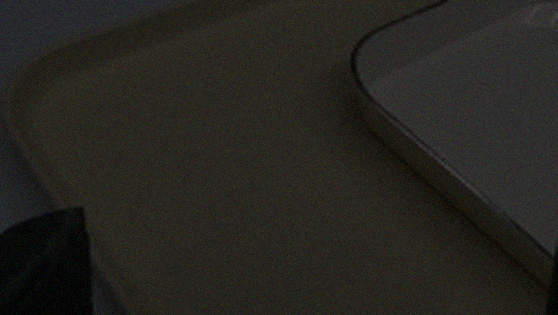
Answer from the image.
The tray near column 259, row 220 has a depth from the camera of 0.211 meters.
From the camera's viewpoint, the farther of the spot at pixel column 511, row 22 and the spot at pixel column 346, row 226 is the spot at pixel column 511, row 22.
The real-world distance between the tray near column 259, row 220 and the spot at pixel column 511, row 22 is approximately 0.163 meters.
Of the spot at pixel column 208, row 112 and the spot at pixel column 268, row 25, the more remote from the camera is the spot at pixel column 268, row 25.
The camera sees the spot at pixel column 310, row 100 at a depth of 0.251 meters.
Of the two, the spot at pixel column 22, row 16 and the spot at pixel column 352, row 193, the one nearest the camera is the spot at pixel column 352, row 193.
